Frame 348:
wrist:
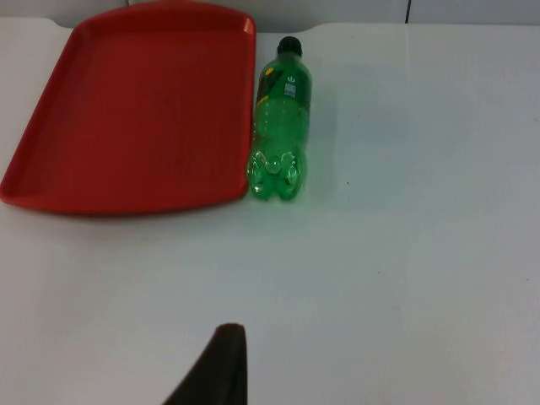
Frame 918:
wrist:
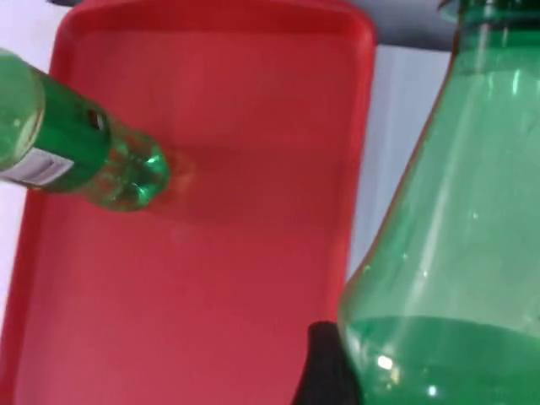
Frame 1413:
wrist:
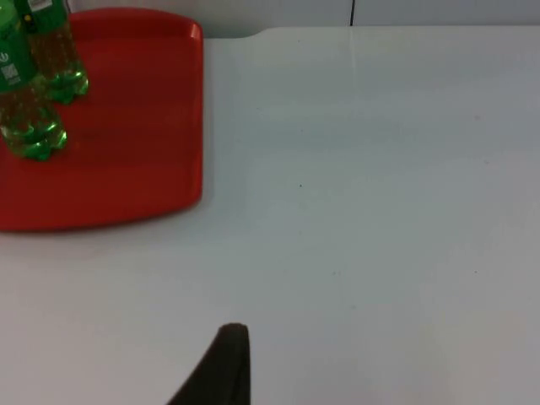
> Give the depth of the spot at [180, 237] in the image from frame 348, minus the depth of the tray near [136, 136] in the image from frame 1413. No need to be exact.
-4 in
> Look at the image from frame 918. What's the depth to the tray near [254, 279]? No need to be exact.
15 in
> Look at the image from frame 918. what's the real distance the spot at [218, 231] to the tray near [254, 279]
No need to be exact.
2 in
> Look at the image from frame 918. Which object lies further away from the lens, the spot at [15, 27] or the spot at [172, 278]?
the spot at [15, 27]
